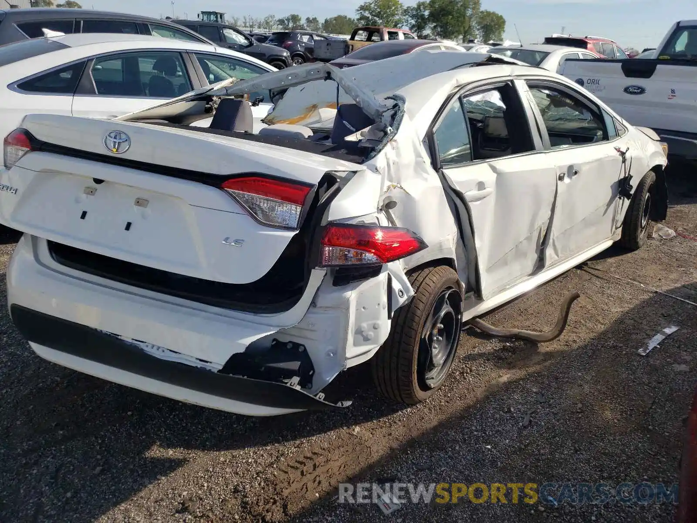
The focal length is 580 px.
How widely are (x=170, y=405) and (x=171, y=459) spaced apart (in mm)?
401

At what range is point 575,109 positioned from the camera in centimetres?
421

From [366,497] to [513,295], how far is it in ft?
5.39

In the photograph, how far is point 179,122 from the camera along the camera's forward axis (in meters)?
3.46

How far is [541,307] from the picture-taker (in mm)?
4129

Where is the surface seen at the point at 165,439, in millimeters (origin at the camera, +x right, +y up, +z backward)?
(-827, -804, -2623)

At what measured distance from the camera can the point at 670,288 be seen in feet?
14.8

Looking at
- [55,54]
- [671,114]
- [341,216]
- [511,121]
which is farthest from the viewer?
[671,114]

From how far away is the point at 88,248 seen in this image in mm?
2266

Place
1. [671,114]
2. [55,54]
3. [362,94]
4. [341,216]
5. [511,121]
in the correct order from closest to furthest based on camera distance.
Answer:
[341,216] → [362,94] → [511,121] → [55,54] → [671,114]

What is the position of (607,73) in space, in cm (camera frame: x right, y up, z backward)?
(325, 236, -727)

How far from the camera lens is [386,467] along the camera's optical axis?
8.21 ft

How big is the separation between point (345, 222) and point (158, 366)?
88cm

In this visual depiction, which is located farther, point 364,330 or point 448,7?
point 448,7

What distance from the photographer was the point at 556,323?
12.2 feet

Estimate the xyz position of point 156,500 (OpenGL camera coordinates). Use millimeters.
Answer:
(-754, -937, -2281)

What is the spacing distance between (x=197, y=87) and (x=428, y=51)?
285 cm

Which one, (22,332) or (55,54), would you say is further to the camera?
(55,54)

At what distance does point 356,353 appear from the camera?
88.0 inches

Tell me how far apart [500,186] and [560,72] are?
18.5 ft

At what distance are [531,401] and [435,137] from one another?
4.73 ft

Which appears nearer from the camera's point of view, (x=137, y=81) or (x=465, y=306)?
(x=465, y=306)

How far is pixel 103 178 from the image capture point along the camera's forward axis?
2225 millimetres
